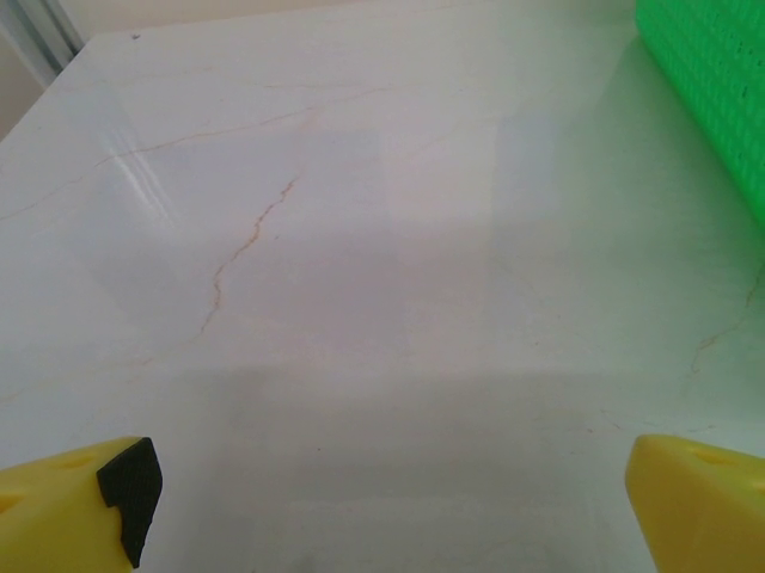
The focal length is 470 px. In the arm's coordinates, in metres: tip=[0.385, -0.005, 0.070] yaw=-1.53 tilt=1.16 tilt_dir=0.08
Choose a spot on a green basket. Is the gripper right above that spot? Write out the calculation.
Green basket: at (717, 84)
Spot straight below the gripper: (409, 530)
Error right in the image ≈ 0.142 m
Error up in the image ≈ 0.161 m
Image right, in the arm's axes = (cos(yaw), sin(yaw)) = (cos(-1.53), sin(-1.53)) = (0.041, -0.999)
Image up, in the arm's axes = (-sin(yaw), cos(yaw)) = (0.999, 0.041)
Move = error right · image right + error up · image up = 0.142 · (0.041, -0.999) + 0.161 · (0.999, 0.041) = (0.167, -0.135) m
Goal = tip + move = (0.385, -0.005) + (0.167, -0.135) = (0.552, -0.140) m
Length of the move = √(0.167² + (-0.135)²) = 0.215 m
Lined up (within 0.02 m)? 0.215 ≥ 0.02, so no
